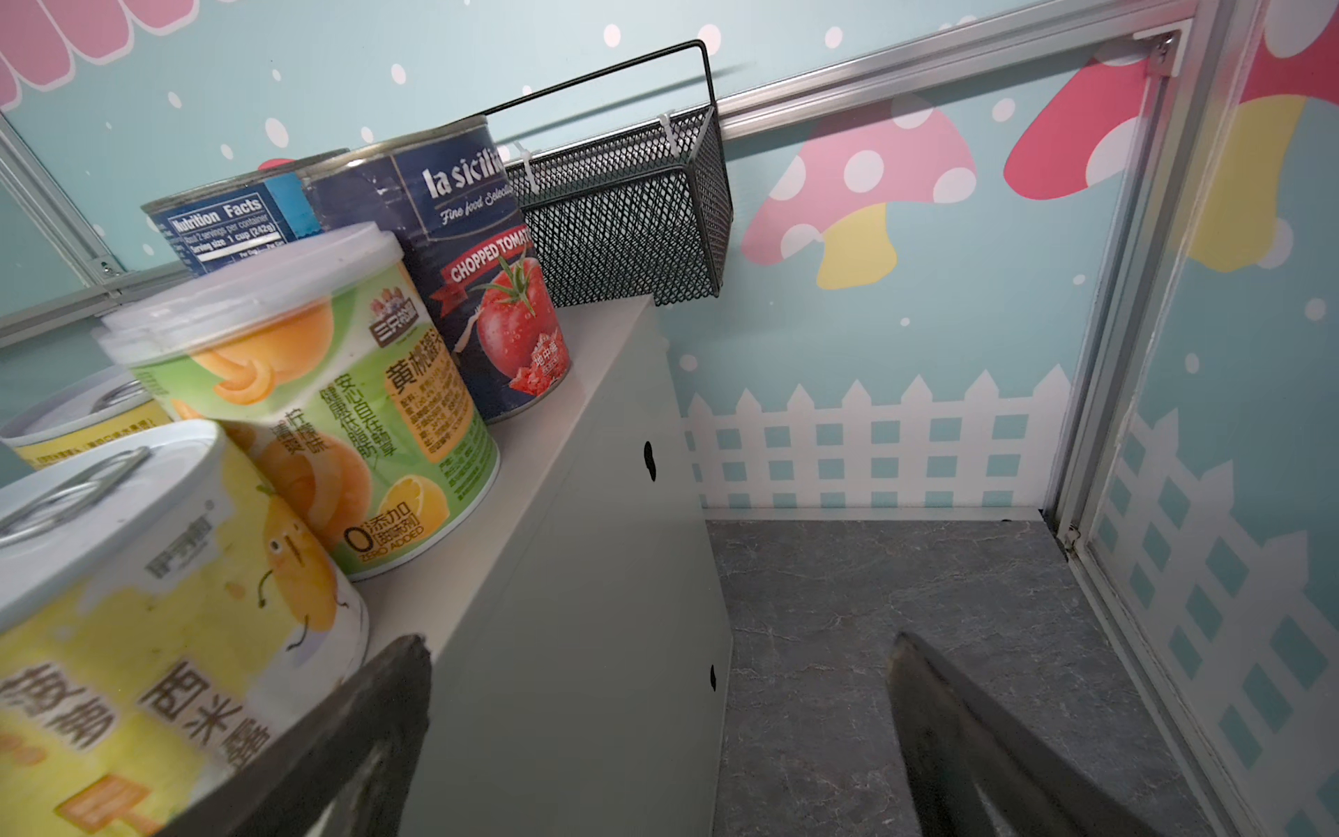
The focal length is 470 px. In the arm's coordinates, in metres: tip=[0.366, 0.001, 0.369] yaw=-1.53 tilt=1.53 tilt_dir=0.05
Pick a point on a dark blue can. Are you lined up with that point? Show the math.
Dark blue can: pixel (429, 184)
Where the gripper would land if lowered vertically: below the picture
Offset right in the picture ≈ -0.062 m
Offset up in the picture ≈ 0.126 m
Picture right, in the arm's axes = (cos(yaw), sin(yaw)) = (cos(-1.53), sin(-1.53)) = (0.041, -0.999)
Picture up, in the arm's axes = (-sin(yaw), cos(yaw)) = (0.999, 0.041)
Move = offset right · picture right + offset up · picture up = -0.062 · (0.041, -0.999) + 0.126 · (0.999, 0.041) = (0.123, 0.067) m
Goal = tip + move = (0.366, 0.001) + (0.123, 0.067) = (0.489, 0.068) m
Distance to move = √(0.123² + 0.067²) = 0.140 m
Lined up (within 0.02 m)? 0.140 ≥ 0.02, so no
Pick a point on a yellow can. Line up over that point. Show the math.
Yellow can: pixel (183, 617)
Where the gripper would land if lowered vertically: below the picture
Offset right in the picture ≈ -0.079 m
Offset up in the picture ≈ -0.001 m
Picture right, in the arm's axes = (cos(yaw), sin(yaw)) = (cos(-1.53), sin(-1.53)) = (0.041, -0.999)
Picture up, in the arm's axes = (-sin(yaw), cos(yaw)) = (0.999, 0.041)
Move = offset right · picture right + offset up · picture up = -0.079 · (0.041, -0.999) + (-0.001) · (0.999, 0.041) = (-0.004, 0.079) m
Goal = tip + move = (0.366, 0.001) + (-0.004, 0.079) = (0.362, 0.080) m
Distance to move = √((-0.004)² + 0.079²) = 0.079 m
Lined up to begin with (within 0.02 m)? 0.079 ≥ 0.02, so no
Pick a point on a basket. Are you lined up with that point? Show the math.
Basket: pixel (625, 199)
Where the gripper would land if lowered vertically: below the picture
Offset right in the picture ≈ -0.005 m
Offset up in the picture ≈ 0.249 m
Picture right, in the arm's axes = (cos(yaw), sin(yaw)) = (cos(-1.53), sin(-1.53)) = (0.041, -0.999)
Picture up, in the arm's axes = (-sin(yaw), cos(yaw)) = (0.999, 0.041)
Move = offset right · picture right + offset up · picture up = -0.005 · (0.041, -0.999) + 0.249 · (0.999, 0.041) = (0.249, 0.015) m
Goal = tip + move = (0.366, 0.001) + (0.249, 0.015) = (0.615, 0.016) m
Distance to move = √(0.249² + 0.015²) = 0.249 m
Lined up (within 0.02 m)? 0.249 ≥ 0.02, so no
